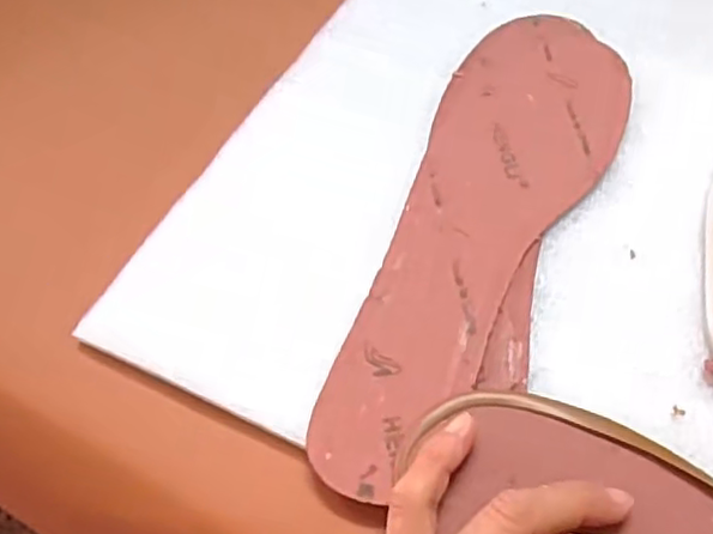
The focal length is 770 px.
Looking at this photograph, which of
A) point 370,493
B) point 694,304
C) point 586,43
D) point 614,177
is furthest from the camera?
point 586,43

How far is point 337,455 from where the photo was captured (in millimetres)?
282

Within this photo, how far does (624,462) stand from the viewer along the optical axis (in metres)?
0.27

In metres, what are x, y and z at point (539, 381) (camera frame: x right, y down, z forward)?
(0.071, 0.044, 0.294)

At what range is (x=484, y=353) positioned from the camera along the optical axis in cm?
29.8

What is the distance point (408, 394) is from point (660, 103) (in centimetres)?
19.9

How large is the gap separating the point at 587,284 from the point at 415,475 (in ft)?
0.38

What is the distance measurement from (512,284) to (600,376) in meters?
0.05

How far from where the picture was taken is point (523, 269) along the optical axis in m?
0.32

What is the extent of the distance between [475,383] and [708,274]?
11.0 cm

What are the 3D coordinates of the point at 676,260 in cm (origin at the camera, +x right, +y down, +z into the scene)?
(13.7, -0.3, 31.6)

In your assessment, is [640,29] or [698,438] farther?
[640,29]

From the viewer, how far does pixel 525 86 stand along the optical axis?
1.208ft

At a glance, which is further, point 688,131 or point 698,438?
point 688,131

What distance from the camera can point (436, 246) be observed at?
1.059 feet

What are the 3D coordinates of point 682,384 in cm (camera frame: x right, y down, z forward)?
(12.7, 4.6, 28.8)

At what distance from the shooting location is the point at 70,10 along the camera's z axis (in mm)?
483

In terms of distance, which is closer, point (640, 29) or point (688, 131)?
point (688, 131)

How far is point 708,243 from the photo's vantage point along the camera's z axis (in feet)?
1.03

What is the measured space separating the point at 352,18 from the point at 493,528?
0.891 ft

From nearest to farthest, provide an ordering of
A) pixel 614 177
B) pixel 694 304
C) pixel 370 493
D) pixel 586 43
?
pixel 370 493 < pixel 694 304 < pixel 614 177 < pixel 586 43

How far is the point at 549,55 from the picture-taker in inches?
14.93

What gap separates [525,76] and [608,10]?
0.236ft
